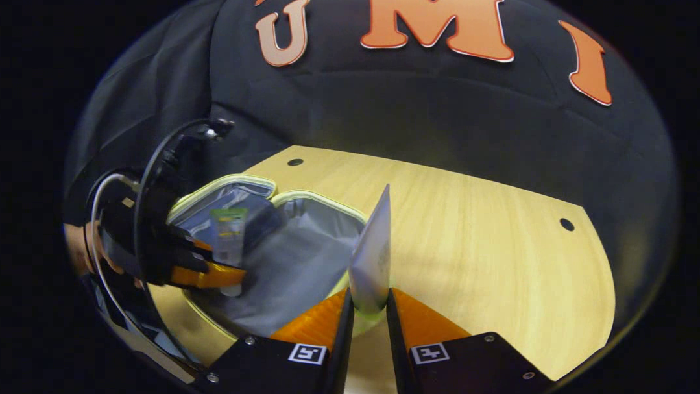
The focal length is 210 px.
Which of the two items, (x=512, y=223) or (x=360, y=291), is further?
(x=512, y=223)

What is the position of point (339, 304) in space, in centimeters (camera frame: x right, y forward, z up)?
(-0.8, 11.5, -7.6)

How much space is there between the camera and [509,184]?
0.465 meters

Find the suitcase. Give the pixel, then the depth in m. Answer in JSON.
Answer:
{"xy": [318, 198], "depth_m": 0.378}

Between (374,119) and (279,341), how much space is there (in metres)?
0.596

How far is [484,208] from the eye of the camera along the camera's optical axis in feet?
1.355

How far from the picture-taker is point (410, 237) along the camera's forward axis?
0.367m

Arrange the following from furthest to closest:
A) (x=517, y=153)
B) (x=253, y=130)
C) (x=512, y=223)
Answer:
1. (x=253, y=130)
2. (x=517, y=153)
3. (x=512, y=223)

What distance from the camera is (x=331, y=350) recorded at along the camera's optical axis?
6.6cm

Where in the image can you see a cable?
(144, 178)

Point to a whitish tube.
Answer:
(372, 255)

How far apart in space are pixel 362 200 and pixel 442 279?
0.263 meters

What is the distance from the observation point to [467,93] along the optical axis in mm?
369

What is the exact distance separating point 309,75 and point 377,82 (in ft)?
0.745

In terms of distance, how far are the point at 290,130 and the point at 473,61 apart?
668 mm

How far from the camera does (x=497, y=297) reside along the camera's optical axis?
9.05 inches

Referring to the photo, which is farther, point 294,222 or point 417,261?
point 294,222

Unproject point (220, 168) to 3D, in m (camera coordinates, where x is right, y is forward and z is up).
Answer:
(-0.609, 0.833, 0.155)

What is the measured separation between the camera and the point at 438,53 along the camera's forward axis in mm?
328

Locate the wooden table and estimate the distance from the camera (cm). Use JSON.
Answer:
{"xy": [501, 255], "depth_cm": 29.8}

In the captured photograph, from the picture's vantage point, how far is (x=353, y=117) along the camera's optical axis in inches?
23.01
